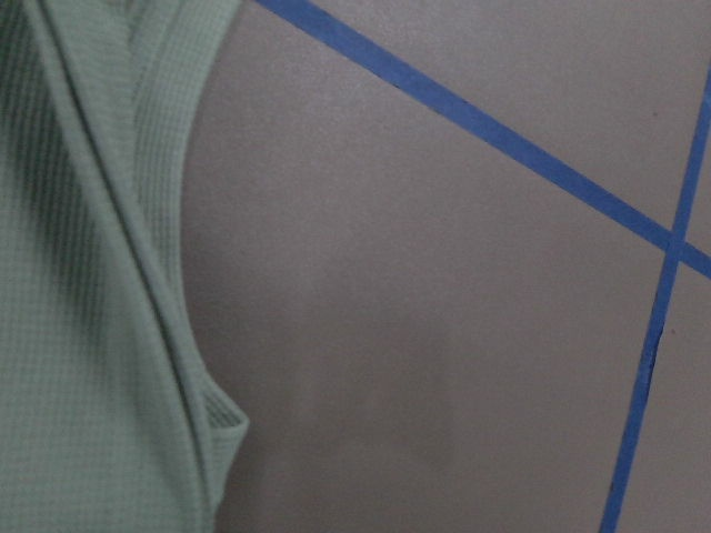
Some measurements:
For the point at (16, 355) versus the point at (529, 220), the deeper object is the point at (529, 220).
For the point at (109, 131) versus the point at (430, 160), the deeper object is the point at (430, 160).
For the point at (684, 169) versus the point at (353, 248), the deeper object is the point at (684, 169).
The depth of the point at (262, 363) is 154 mm.
